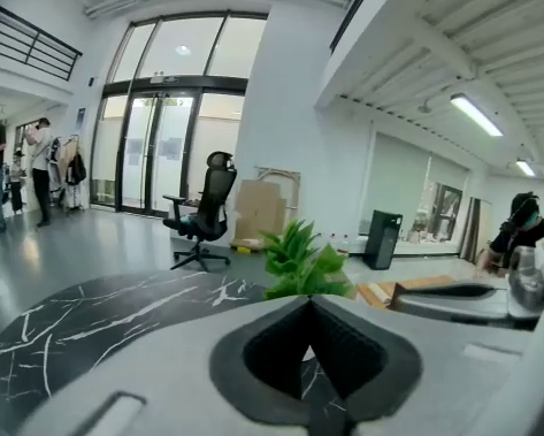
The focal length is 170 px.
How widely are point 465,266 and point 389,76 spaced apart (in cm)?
462.6

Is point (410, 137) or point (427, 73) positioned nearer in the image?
point (427, 73)

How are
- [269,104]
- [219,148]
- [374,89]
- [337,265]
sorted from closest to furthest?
[337,265], [374,89], [269,104], [219,148]

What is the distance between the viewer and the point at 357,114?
2.569m

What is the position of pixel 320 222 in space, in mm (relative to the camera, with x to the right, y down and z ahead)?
(851, 85, 2996)

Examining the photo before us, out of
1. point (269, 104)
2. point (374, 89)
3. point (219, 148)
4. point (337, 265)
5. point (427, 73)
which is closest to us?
point (337, 265)

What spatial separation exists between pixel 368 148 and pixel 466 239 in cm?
439.4

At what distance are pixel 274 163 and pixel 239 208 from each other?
914mm

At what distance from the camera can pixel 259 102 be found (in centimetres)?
258.7

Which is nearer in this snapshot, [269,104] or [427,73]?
[427,73]

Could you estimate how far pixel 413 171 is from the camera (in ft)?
9.547

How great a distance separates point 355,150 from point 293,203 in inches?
58.68

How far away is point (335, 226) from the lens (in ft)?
9.900

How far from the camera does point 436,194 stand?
3.084 m

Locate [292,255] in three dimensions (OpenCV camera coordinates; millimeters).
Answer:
(39, 74, 332)

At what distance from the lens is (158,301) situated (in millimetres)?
404

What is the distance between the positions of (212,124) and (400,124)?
3.677 meters

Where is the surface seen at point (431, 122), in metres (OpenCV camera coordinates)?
(2.997, -1.901, 2.195)

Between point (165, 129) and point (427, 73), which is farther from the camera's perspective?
point (165, 129)

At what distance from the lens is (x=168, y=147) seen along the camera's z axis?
10.089 feet

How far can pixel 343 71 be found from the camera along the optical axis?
1470 mm

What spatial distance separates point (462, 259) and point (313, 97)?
5644 millimetres

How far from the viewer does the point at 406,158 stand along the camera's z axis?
283.2cm
